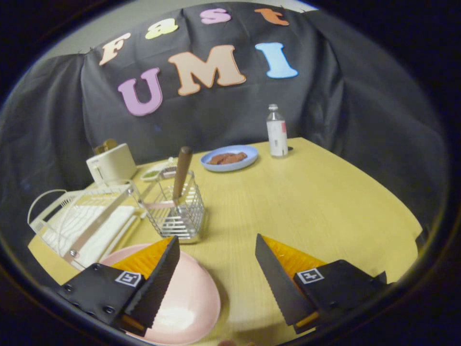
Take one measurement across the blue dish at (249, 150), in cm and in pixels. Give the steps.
Actual size ≈ 19.4 cm
Edges: (201, 163), (258, 153)
Size in pixels = √((258 − 201)² + (163 − 153)²) = 58 px
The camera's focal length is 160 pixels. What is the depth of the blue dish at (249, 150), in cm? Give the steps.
Distance = focal length × actual size ÷ size in pixels = 160 × 19.4 ÷ 58 = 53.5 cm
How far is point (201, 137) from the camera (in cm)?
81.3
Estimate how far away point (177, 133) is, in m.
0.807
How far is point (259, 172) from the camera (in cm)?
41.5
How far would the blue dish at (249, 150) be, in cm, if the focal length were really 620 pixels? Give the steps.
Distance = focal length × actual size ÷ size in pixels = 620 × 19.4 ÷ 58 = 207.4 cm
